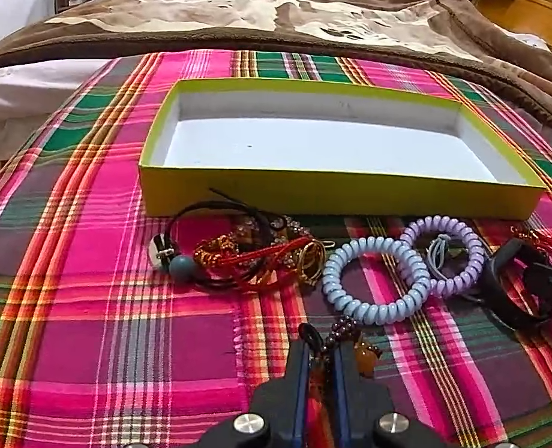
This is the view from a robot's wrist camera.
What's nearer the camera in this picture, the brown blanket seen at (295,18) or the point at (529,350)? the point at (529,350)
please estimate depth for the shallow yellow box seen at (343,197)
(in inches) approx. 8.3 inches
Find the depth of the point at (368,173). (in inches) approx. 7.9 inches
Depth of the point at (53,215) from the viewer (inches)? approx. 8.2 inches
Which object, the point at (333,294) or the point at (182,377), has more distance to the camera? the point at (333,294)
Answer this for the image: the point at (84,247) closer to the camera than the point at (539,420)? no
